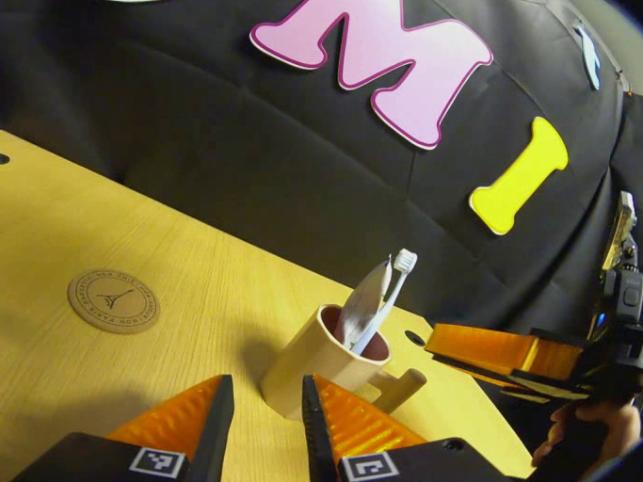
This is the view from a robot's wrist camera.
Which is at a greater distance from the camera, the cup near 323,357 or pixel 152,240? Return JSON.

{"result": "pixel 152,240"}

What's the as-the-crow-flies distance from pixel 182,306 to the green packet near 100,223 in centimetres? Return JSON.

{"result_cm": null}

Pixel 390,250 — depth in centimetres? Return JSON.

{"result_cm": 59}

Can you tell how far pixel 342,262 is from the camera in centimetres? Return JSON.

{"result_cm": 59}

